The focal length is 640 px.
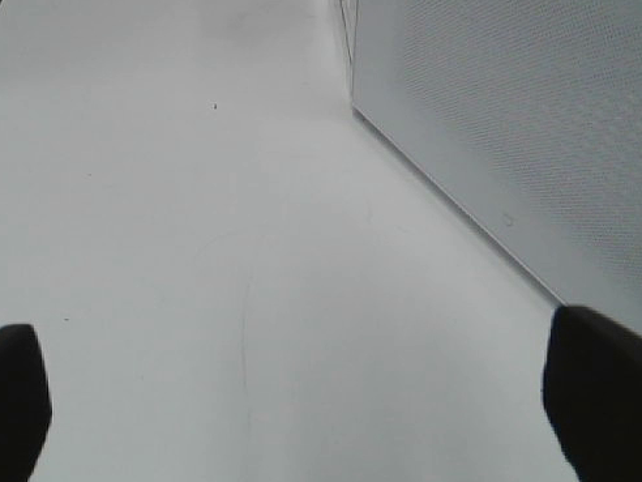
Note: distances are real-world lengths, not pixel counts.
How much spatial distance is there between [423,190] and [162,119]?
229 millimetres

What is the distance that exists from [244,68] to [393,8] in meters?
0.191

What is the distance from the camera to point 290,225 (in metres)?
0.468

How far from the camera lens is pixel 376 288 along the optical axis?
0.432 m

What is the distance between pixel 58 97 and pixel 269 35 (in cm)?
20.6

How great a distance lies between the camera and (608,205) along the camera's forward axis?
1.144 feet

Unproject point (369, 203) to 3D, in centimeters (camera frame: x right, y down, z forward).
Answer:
(3.7, -2.8, 48.2)

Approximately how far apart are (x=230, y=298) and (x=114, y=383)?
0.293 ft

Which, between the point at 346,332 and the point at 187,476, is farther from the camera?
the point at 346,332

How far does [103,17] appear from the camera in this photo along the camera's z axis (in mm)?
649

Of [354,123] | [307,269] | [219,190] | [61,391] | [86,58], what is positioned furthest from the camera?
[86,58]

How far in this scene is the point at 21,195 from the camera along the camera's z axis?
0.488 m

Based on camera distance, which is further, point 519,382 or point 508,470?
point 519,382

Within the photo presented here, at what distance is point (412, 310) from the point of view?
420mm

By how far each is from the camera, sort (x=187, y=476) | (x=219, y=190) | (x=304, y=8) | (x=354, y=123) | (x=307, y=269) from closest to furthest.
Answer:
(x=187, y=476)
(x=307, y=269)
(x=219, y=190)
(x=354, y=123)
(x=304, y=8)

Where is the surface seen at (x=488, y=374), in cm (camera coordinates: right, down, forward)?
(10.0, 8.0, 39.1)

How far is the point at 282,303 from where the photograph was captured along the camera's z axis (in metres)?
0.423

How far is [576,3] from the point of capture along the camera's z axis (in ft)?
1.035

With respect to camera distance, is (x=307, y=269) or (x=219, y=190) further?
(x=219, y=190)

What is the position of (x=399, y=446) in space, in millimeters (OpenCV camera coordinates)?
(44, 114, 362)

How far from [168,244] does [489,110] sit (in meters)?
0.234

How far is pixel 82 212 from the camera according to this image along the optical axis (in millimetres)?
476

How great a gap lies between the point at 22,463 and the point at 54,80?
1.779 feet
